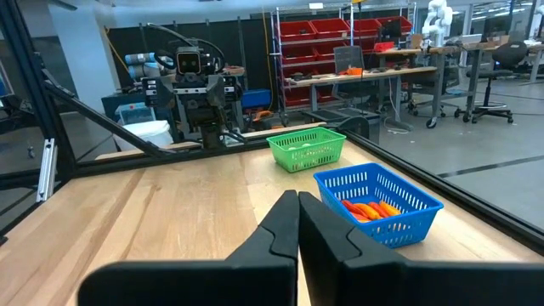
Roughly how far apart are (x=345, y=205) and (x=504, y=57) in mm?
4108

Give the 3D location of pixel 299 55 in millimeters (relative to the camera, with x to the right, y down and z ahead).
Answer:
(365, -1353, 3804)

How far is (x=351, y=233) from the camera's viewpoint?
0.234 ft

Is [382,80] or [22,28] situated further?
[382,80]

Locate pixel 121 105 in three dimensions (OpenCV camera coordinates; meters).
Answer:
(-1.384, -0.443, 2.526)

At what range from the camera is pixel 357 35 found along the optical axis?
3920mm

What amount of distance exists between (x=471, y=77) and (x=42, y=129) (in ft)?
13.879

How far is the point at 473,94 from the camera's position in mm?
3463

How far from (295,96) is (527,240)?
3652 millimetres

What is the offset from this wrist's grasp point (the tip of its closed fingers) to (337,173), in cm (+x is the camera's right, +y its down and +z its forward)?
(9.2, 1.3, 33.6)

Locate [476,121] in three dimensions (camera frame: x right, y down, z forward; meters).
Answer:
(2.520, -0.409, 3.405)

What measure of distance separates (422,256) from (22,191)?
0.865 meters

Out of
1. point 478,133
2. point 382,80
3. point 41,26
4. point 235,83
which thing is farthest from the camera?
point 41,26

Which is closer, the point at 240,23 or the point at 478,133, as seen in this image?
the point at 478,133

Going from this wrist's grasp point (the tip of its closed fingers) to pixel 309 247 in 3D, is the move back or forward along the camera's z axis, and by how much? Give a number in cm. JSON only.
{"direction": "back", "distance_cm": 2.6}

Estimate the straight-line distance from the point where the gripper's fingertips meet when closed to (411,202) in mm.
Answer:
324

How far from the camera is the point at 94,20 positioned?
3.858 m

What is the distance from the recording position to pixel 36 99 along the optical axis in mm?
613

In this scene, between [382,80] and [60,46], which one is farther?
[60,46]

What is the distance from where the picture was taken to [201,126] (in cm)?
71.5

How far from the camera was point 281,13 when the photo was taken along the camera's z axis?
150.32 inches

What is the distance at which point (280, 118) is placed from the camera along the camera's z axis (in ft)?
10.242

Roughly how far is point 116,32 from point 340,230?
14.989 ft

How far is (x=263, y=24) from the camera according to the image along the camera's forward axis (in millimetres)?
3764

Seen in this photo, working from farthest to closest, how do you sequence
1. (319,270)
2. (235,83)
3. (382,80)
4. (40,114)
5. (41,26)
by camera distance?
1. (41,26)
2. (382,80)
3. (40,114)
4. (235,83)
5. (319,270)

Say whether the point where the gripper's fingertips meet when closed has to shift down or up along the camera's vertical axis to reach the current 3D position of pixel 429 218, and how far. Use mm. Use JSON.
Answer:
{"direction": "down", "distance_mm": 57}

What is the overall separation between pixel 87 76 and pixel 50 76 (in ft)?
13.706
